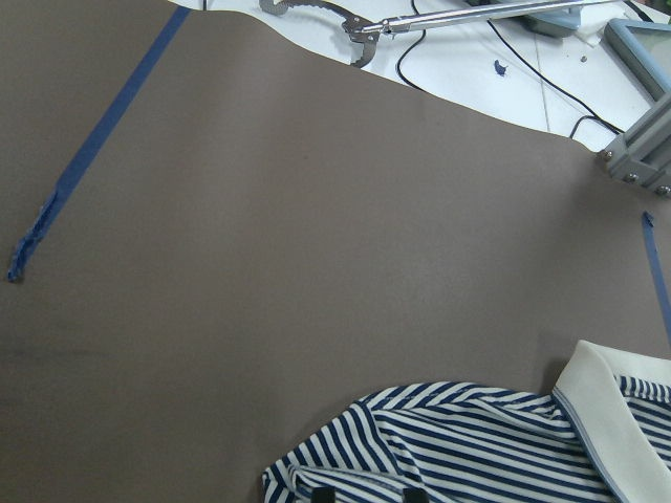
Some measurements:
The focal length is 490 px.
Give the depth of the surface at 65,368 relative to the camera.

217 millimeters

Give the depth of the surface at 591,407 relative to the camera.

271 millimeters

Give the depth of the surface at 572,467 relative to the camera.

259 millimeters

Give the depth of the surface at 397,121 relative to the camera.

376 millimeters

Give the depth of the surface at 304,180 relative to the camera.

316 millimeters

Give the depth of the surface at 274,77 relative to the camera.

362 millimeters

